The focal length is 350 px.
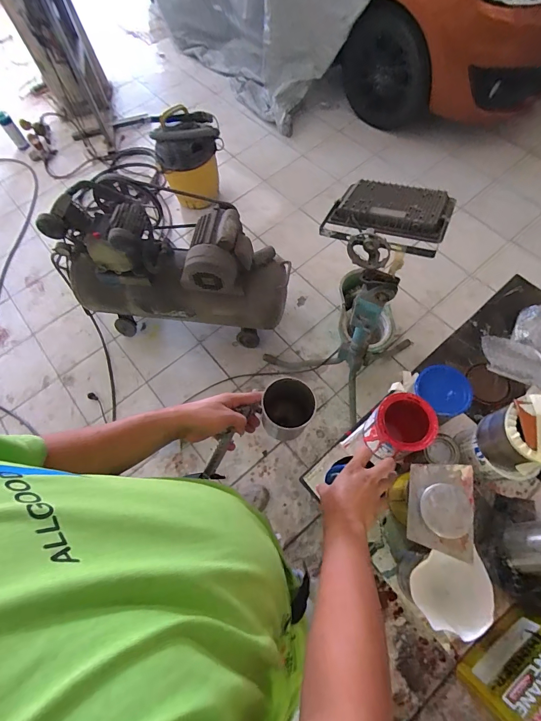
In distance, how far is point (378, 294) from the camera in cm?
81.8

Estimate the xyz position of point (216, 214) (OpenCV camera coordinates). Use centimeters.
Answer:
(-18.0, -48.7, 117.8)

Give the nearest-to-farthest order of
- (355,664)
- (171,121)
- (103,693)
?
(103,693)
(355,664)
(171,121)

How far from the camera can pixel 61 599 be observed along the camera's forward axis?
0.207 m

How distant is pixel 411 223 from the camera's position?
0.801 meters

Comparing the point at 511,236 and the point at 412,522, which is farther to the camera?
the point at 511,236

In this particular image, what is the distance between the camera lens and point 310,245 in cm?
194.7

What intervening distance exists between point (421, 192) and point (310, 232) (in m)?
1.150

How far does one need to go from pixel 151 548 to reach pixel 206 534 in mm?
64

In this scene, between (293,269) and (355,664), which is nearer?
(355,664)

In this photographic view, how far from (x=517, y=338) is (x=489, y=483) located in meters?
0.330

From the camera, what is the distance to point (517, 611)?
24.35 inches

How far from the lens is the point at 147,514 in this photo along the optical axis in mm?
319

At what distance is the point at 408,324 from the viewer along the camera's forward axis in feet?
5.624

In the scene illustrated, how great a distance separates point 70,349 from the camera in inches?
71.56

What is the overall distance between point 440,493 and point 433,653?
3.420 feet

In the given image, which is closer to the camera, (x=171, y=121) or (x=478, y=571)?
(x=478, y=571)

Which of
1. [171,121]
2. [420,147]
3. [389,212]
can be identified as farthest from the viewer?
[420,147]

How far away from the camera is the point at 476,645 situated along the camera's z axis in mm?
599

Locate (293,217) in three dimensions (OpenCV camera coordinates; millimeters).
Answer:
(131, -818, 2021)

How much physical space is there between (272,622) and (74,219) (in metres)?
1.311

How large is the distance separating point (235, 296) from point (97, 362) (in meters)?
0.847

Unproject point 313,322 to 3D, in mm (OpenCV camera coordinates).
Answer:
(209, -183, 1709)
